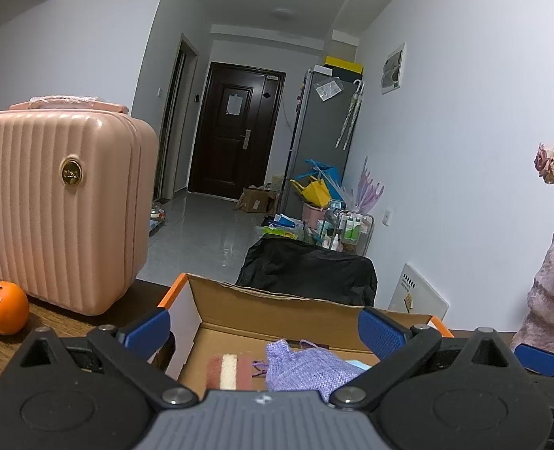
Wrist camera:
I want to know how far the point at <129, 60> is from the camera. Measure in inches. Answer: The point at <129, 60> sits about 80.6 inches away.
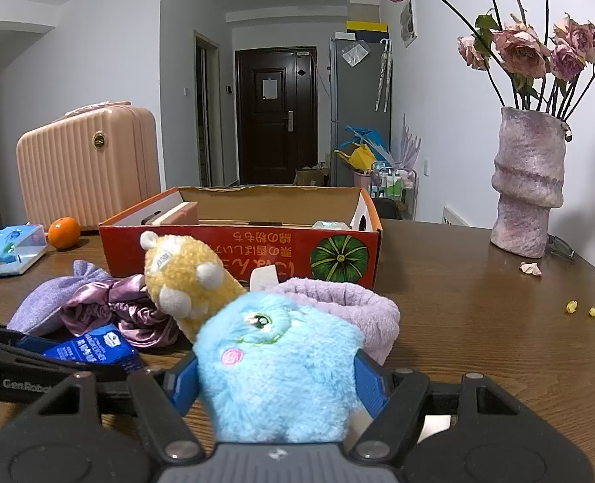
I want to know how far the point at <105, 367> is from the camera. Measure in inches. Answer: The point at <105, 367> sits about 6.6 inches away.
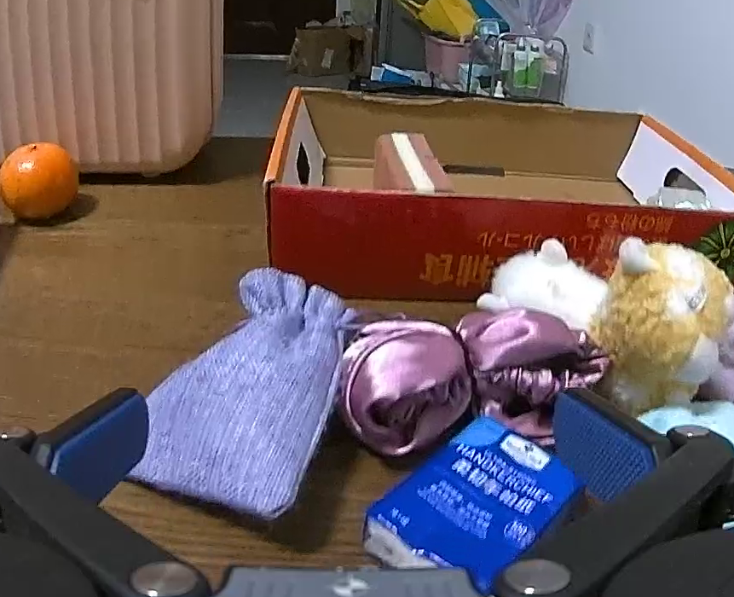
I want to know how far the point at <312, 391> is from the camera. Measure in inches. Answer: The point at <312, 391> sits about 9.8 inches away.
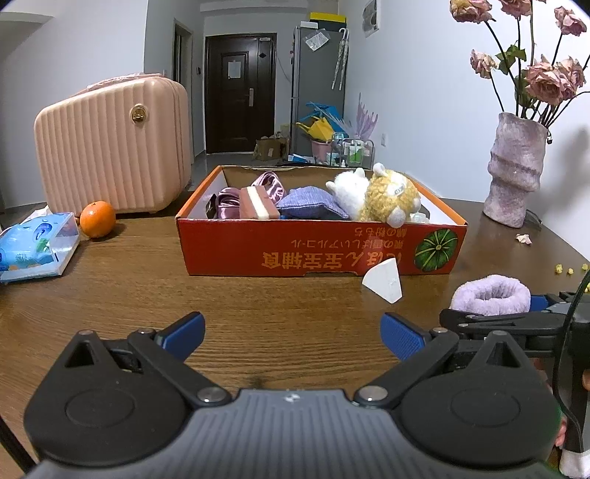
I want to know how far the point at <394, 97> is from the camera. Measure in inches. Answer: The point at <394, 97> sits about 58.5 inches away.
